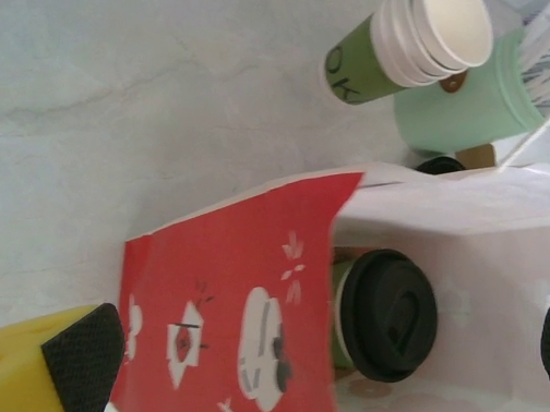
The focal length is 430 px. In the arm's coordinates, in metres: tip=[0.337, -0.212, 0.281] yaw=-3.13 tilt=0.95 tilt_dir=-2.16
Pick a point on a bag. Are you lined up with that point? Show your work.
Bag: pixel (220, 324)
Going straight down, the gripper lands at: (90, 304)
Error right in the picture ≈ 0.020 m
Error up in the picture ≈ -0.004 m
Picture right, in the arm's axes = (cos(yaw), sin(yaw)) = (cos(-3.13), sin(-3.13)) = (-1.000, -0.012)
Picture up, in the arm's axes = (-sin(yaw), cos(yaw)) = (0.012, -1.000)
Move = error right × picture right + error up × picture up = 0.020 × (-1.000, -0.012) + (-0.004) × (0.012, -1.000) = (-0.020, 0.004) m
New position = tip + move = (0.337, -0.212) + (-0.020, 0.004) = (0.317, -0.208) m
Distance to move = √((-0.020)² + 0.004²) = 0.02040 m
Lined up (within 0.02 m)? 0.02040 ≥ 0.02, so no
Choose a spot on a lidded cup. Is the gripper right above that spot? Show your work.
Lidded cup: pixel (387, 330)
Going straight down, the gripper lands at: (90, 304)
Error right in the picture ≈ 0.152 m
Error up in the picture ≈ -0.017 m
Picture right, in the arm's axes = (cos(yaw), sin(yaw)) = (cos(-3.13), sin(-3.13)) = (-1.000, -0.012)
Picture up, in the arm's axes = (-sin(yaw), cos(yaw)) = (0.012, -1.000)
Move = error right × picture right + error up × picture up = 0.152 × (-1.000, -0.012) + (-0.017) × (0.012, -1.000) = (-0.152, 0.015) m
New position = tip + move = (0.337, -0.212) + (-0.152, 0.015) = (0.185, -0.197) m
Distance to move = √((-0.152)² + 0.015²) = 0.153 m
Lined up (within 0.02 m)? 0.153 ≥ 0.02, so no
